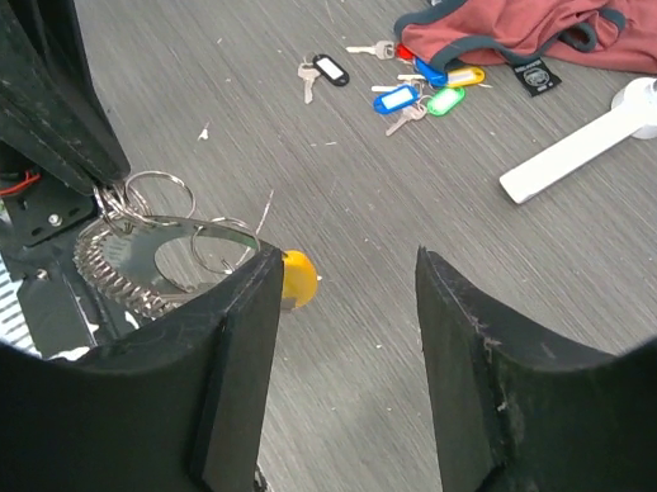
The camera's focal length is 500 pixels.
Ignoring left-right and up-down, how far ahead of the fingers along the gripper's axis is the bare silver key at <410, 113>? Measure in metres. Still 0.313 metres.
How far ahead, along the approach direction, is the green tag at <444, 100> from the gripper fingers? Measure in metres. Estimated 0.326 metres.
Give me the side offset to the green tag at <444, 100>, measured from the fingertips. Measure in metres. That's 0.095 metres right.
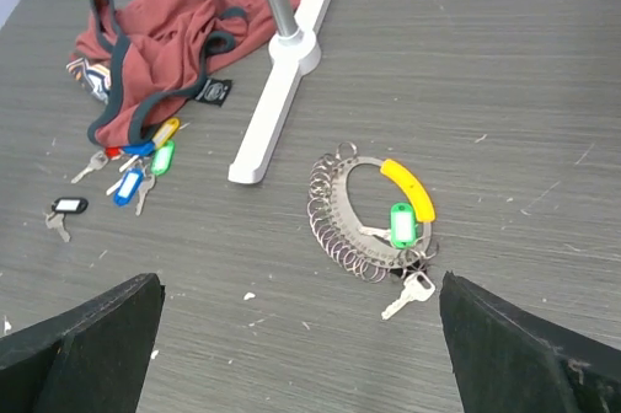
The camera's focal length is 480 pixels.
Ignoring left-right and up-down, how far ahead of the fingers along the gripper's axis is the green tag at <403, 219>? Measure in metres. Still 0.213 metres.
Give me the side offset to the green tag at <403, 219>, measured from the fingertips. Measure in metres. That's 0.093 metres right.
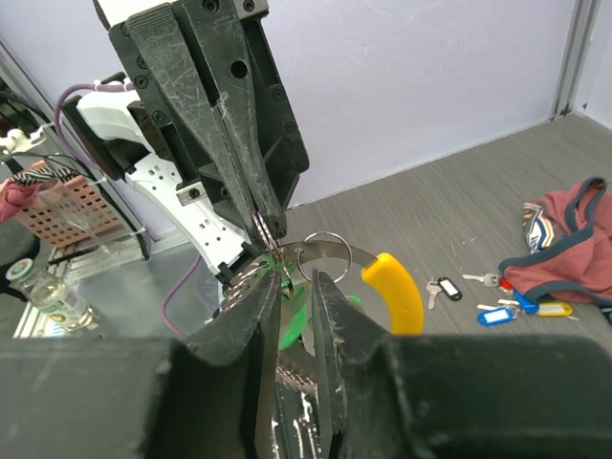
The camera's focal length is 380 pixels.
Ignoring left-right and up-down, how far ahead of the fingers along the gripper's axis is the curved yellow tag at <403, 301>? Measure in metres. Still 0.008 metres.
Give me the side offset to the curved yellow tag at <403, 301>, measured from the fingertips. Measure in metres. That's 0.051 metres right.
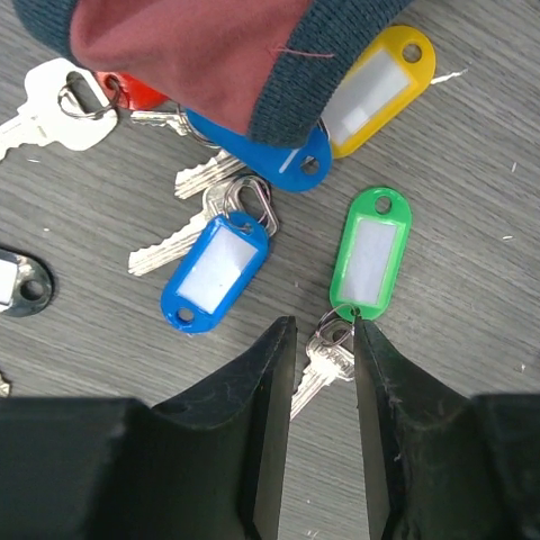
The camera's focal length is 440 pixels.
Ignoring left-right and up-down, how far ahead of the fingers along the gripper's axis is the bare silver key at <39, 124>? Measure in metres. Still 0.039 metres.
Give me the side offset to the blue tag at <230, 252>, measured from the fingertips. Measure in metres. That's 0.031 metres left.
